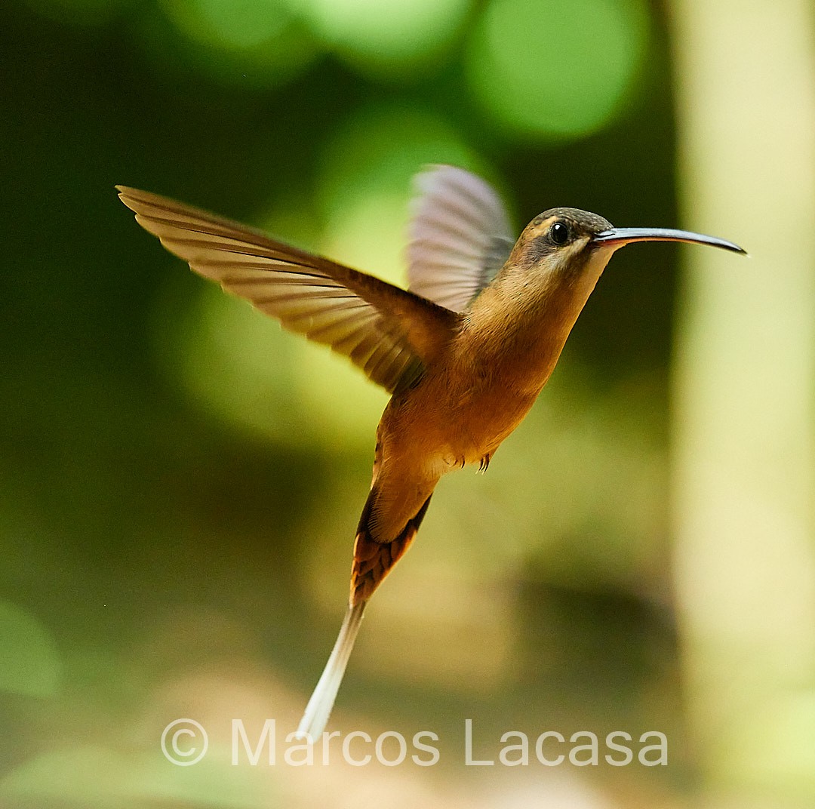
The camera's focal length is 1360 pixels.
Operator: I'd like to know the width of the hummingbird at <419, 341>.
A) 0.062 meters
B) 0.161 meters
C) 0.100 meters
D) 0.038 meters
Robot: C)
